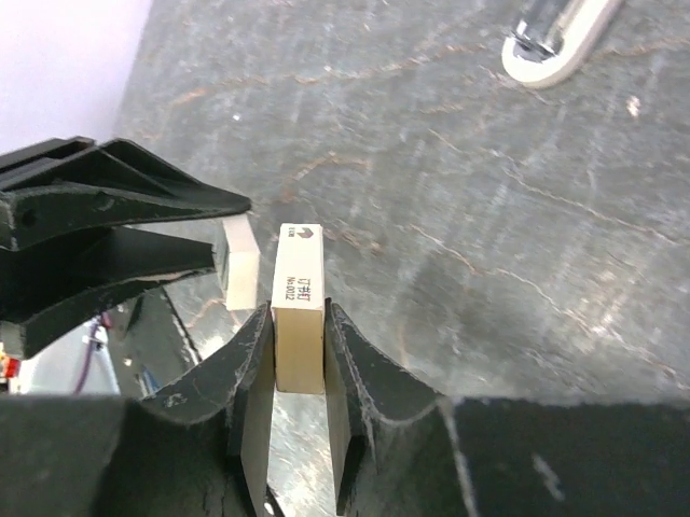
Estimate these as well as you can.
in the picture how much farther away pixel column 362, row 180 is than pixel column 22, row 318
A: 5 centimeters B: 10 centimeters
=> A: 5 centimeters
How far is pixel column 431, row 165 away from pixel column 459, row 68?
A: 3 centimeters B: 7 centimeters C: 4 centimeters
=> C: 4 centimeters
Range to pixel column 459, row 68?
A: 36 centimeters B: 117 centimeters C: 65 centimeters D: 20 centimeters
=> D: 20 centimeters
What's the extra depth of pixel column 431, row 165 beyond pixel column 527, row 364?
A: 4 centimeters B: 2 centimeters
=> A: 4 centimeters
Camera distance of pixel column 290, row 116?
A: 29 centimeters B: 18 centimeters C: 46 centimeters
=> A: 29 centimeters
